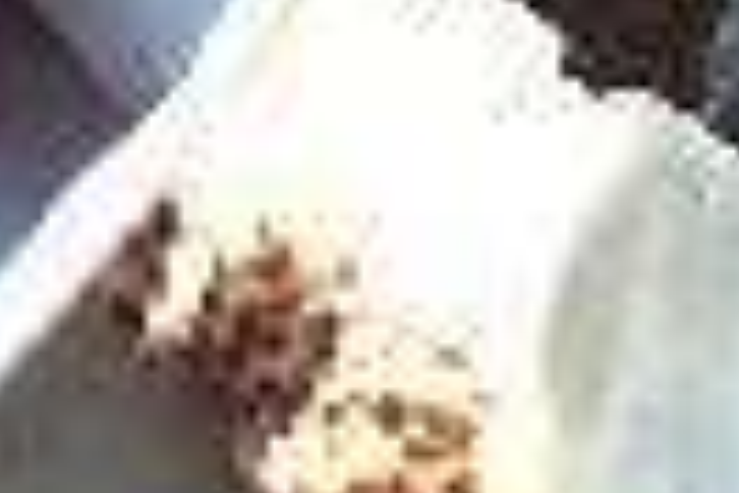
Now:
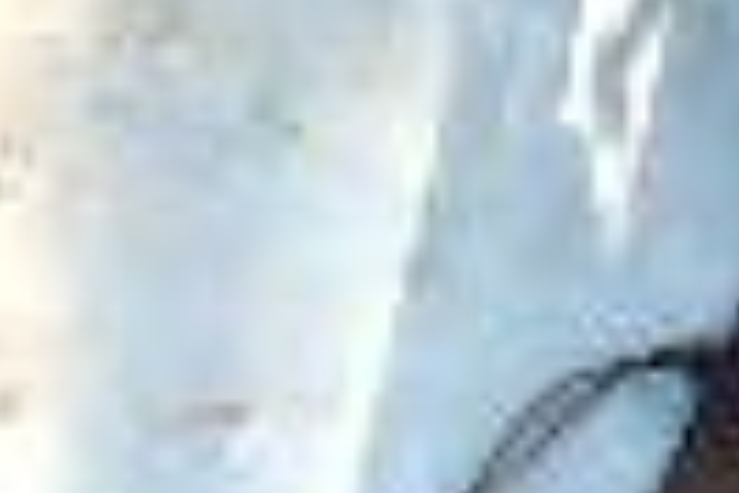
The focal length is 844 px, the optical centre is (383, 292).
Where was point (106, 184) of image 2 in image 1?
out of view
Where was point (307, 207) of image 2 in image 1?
out of view
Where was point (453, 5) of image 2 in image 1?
out of view
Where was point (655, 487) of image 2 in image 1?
out of view
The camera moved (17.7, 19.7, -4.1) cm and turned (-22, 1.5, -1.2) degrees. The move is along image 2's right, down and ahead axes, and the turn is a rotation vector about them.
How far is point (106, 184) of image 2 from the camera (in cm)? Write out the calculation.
Same point in image 1: out of view, so can't triangulate
Depth by eye ≈ 42.3 cm
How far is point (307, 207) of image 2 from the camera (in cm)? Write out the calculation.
Same point in image 1: out of view, so can't triangulate
Depth by eye ≈ 47.3 cm
